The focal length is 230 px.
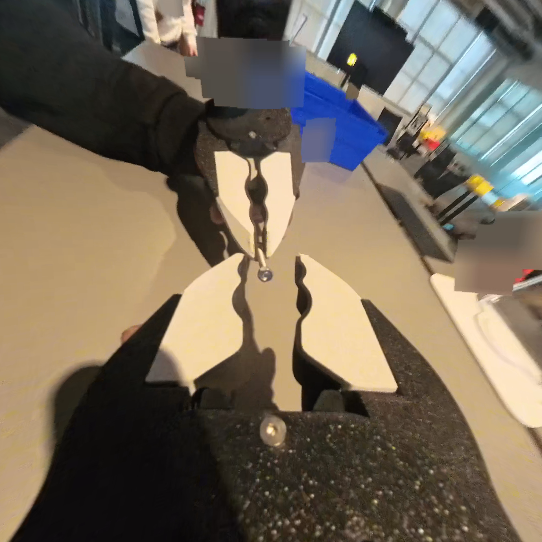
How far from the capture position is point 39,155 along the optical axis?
0.23 meters

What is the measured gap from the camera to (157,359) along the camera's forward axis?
0.07 metres

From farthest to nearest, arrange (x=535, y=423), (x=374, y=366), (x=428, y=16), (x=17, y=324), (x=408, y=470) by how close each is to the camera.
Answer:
(x=428, y=16), (x=535, y=423), (x=17, y=324), (x=374, y=366), (x=408, y=470)

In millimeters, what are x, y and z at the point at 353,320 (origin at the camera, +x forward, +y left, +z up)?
(80, -29, -18)

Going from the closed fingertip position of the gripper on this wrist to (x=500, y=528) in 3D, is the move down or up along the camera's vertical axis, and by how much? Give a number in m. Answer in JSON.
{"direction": "down", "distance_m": 0.056}

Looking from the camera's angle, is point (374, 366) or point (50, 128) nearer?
point (374, 366)

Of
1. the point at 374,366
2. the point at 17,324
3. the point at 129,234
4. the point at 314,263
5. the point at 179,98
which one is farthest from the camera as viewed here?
the point at 179,98

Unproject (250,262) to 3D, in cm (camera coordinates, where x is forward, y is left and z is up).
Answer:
(25.5, 2.3, 1.0)

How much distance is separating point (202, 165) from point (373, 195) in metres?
0.47

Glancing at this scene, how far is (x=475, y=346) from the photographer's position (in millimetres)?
324

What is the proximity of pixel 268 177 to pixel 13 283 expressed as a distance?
19.7 cm

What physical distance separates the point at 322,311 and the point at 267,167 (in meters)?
0.15

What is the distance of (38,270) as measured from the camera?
0.549 ft

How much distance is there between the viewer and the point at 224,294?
0.305 feet

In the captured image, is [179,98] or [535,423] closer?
[179,98]

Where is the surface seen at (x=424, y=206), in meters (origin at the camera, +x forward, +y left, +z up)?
(0.639, -0.431, 0.180)

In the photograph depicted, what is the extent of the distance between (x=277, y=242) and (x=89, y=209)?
183mm

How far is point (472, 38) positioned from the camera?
189.82 inches

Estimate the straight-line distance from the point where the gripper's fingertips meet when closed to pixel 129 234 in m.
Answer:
0.15

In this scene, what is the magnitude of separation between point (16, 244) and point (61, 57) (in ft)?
0.63

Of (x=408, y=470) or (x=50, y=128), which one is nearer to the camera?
(x=408, y=470)

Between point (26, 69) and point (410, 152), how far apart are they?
532.4 cm

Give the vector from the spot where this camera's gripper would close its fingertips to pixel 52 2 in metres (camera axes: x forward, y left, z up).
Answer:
(0.087, 0.221, 0.262)

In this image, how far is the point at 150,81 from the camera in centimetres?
23.7

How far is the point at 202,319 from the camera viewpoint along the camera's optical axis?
8.0 centimetres

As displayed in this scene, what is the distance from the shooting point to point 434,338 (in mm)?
304

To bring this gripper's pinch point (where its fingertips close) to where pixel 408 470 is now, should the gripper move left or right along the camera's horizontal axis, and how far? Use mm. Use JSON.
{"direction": "right", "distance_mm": 27}
